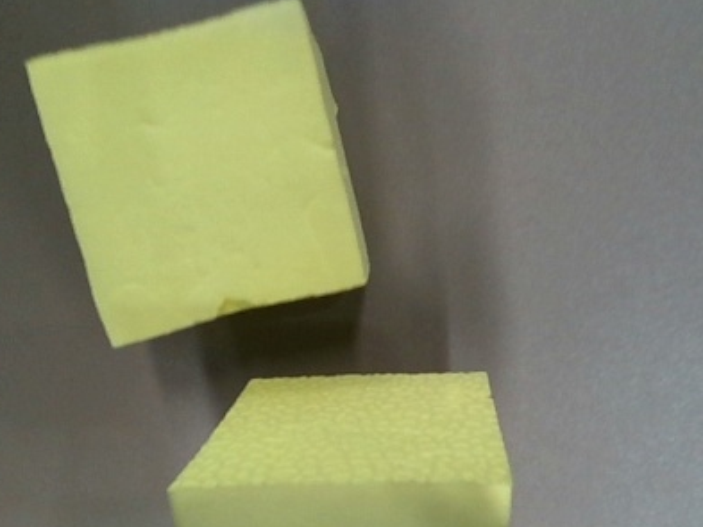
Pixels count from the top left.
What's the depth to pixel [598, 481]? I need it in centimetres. 20.2 centimetres.
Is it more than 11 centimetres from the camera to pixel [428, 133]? Yes.
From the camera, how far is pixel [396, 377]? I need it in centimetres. 17.0 centimetres.
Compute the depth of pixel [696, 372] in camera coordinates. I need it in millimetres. 194 millimetres.
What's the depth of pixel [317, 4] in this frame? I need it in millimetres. 208 millimetres.
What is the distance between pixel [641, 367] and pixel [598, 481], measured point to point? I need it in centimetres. 3.8 centimetres.
